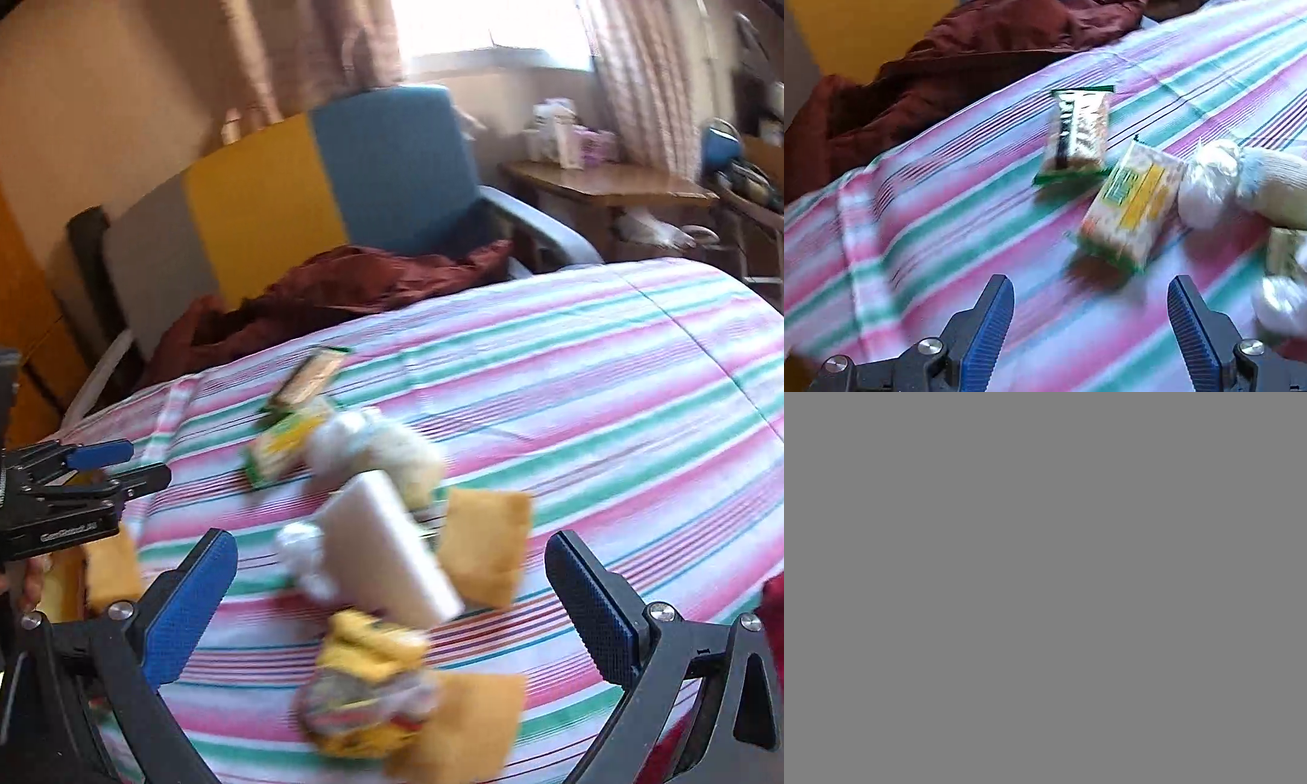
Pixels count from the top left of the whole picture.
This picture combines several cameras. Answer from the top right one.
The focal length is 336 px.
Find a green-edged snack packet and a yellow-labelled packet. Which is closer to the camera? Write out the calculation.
Green-edged snack packet: pixel (1077, 137), depth: about 27.0 cm
Yellow-labelled packet: pixel (1134, 205), depth: about 22.9 cm
Comparison: 22.9 < 27.0
Closer to the camera: yellow-labelled packet
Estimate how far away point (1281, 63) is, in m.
0.348
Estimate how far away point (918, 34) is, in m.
0.656
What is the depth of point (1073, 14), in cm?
47.6
